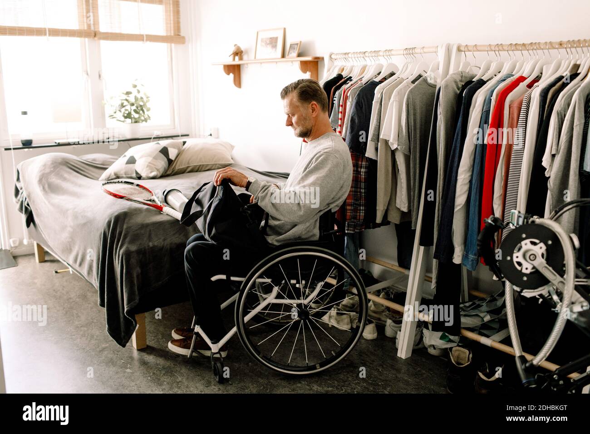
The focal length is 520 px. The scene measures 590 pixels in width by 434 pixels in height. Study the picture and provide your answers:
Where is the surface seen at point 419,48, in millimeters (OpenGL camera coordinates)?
(610, 823, -2551)

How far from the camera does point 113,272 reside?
2.45m

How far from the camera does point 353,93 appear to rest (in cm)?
254

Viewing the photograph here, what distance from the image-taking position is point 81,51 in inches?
159

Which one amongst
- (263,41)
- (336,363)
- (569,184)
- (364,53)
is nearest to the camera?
(569,184)

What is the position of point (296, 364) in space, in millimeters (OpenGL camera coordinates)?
(5, -698, -2469)

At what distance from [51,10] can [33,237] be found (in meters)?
1.66

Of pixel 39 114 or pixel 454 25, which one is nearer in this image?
pixel 454 25

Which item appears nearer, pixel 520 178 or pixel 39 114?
pixel 520 178

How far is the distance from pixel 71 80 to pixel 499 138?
3.30 meters

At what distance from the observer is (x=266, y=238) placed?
7.24 ft

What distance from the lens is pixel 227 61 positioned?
397 cm

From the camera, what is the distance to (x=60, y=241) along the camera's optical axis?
9.71ft

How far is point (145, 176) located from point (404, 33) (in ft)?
5.93

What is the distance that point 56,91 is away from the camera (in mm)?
3955

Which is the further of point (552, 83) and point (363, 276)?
point (363, 276)

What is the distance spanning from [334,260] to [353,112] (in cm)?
75

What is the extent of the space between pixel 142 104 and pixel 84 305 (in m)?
1.92

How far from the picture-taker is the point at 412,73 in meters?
2.59

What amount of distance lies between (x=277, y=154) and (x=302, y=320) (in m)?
1.83

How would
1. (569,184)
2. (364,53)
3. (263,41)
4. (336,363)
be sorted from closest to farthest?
(569,184) < (336,363) < (364,53) < (263,41)

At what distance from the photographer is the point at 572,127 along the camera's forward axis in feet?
5.99

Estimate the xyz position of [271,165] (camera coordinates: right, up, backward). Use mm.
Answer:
(-177, 388, -3957)
